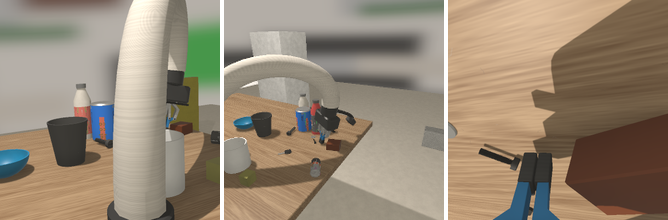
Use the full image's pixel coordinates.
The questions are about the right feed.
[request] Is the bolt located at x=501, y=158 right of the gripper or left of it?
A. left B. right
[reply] A.
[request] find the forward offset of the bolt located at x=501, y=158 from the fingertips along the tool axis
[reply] 10 millimeters
